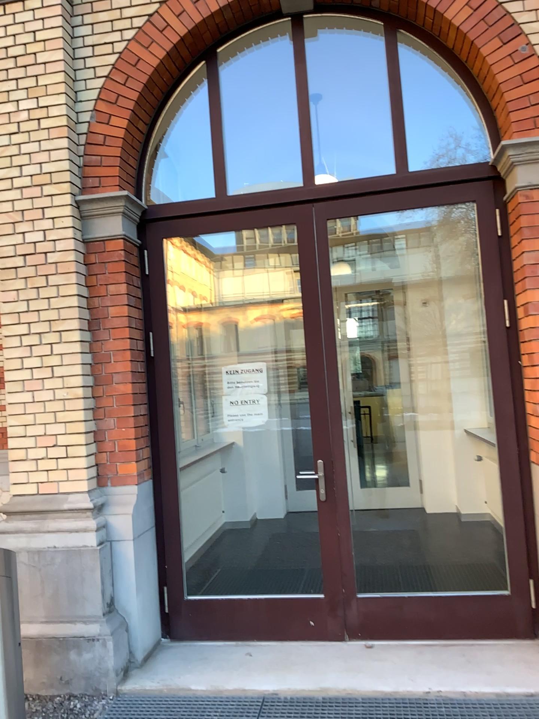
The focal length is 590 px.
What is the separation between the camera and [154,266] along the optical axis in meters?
3.94

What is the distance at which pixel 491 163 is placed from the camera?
3637 millimetres

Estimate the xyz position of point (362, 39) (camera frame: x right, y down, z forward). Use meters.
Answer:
(0.66, -2.20, 4.18)

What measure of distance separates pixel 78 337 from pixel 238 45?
2.25 m

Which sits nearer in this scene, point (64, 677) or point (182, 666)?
point (64, 677)

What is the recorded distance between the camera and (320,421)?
3.71m

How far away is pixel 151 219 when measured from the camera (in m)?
3.94

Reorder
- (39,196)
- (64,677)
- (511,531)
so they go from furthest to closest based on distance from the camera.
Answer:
(39,196) → (511,531) → (64,677)

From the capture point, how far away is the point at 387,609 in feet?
11.8

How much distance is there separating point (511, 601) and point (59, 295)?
327cm

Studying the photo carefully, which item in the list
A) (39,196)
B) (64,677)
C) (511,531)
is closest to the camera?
(64,677)

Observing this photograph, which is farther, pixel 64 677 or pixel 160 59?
pixel 160 59

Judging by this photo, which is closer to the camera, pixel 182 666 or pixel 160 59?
pixel 182 666

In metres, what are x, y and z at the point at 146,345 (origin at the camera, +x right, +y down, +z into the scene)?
(-0.80, -0.04, 3.87)

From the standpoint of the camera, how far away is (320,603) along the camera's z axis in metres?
3.68

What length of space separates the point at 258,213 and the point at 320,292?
2.14 feet

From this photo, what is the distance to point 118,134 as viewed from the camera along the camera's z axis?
3.79 meters

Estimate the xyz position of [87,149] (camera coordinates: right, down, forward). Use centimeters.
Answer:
(-114, -128, 375)

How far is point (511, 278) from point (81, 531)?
2.93m

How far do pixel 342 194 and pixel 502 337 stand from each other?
1313 millimetres

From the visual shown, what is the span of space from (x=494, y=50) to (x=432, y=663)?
3492mm

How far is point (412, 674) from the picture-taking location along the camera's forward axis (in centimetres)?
321

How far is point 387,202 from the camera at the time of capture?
3.71m
